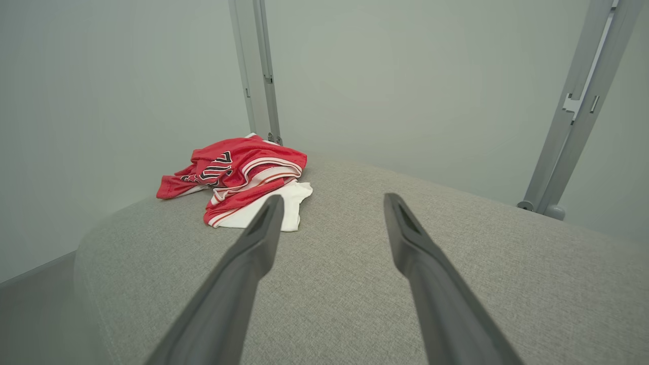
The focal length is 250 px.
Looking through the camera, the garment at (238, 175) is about 42.7 cm away.
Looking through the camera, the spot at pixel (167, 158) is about 80.2 cm away.
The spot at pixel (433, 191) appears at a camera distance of 41.1 cm.
